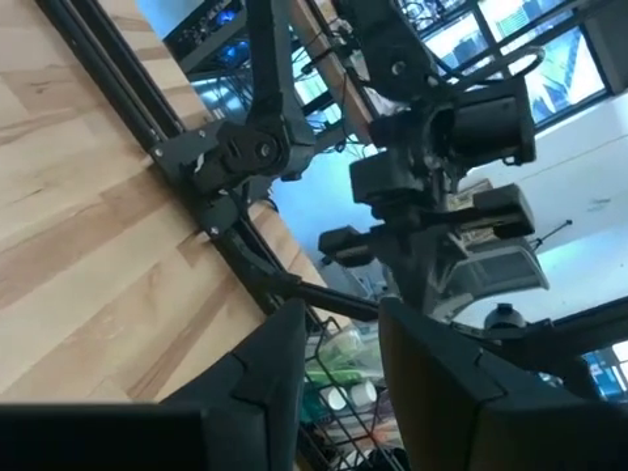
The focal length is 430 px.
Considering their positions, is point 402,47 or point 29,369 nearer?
point 29,369

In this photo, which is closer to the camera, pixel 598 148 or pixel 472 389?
pixel 472 389

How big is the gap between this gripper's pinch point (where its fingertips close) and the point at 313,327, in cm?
49.4

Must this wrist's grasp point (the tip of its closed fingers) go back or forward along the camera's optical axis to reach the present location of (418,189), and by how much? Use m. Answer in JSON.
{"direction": "forward", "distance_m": 0.223}

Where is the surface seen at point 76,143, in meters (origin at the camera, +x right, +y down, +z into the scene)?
(-0.234, -0.091, 0.413)

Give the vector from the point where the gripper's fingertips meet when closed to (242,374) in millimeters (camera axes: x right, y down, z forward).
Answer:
(-20, 1, -44)

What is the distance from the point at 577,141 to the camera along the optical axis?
3.741 metres

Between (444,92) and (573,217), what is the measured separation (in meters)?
4.129

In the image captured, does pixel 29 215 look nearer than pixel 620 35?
Yes

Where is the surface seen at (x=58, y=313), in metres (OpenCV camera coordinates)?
(-0.199, 0.061, 0.324)

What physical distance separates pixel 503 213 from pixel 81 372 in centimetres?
34.6

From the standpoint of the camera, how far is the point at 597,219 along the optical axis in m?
3.786

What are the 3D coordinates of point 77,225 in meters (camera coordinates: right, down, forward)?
(-0.211, -0.009, 0.374)

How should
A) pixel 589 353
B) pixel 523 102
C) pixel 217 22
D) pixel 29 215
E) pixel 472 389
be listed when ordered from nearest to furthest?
pixel 472 389
pixel 29 215
pixel 523 102
pixel 589 353
pixel 217 22

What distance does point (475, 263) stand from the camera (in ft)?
7.724

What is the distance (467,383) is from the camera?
2.48 inches

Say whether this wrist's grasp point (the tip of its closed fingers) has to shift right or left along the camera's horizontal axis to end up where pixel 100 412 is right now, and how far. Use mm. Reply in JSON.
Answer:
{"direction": "left", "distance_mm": 26}

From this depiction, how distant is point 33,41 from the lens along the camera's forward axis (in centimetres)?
42.3

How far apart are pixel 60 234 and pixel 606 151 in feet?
14.358

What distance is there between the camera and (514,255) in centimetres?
228.1

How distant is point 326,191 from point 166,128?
2.735m

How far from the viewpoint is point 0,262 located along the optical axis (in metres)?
0.305

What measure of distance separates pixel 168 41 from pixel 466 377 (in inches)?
99.50

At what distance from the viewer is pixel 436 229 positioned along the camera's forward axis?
34.3cm

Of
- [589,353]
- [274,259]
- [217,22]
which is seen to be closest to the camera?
[589,353]

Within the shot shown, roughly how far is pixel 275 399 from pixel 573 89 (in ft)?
14.672

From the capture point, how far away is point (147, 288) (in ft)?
1.338
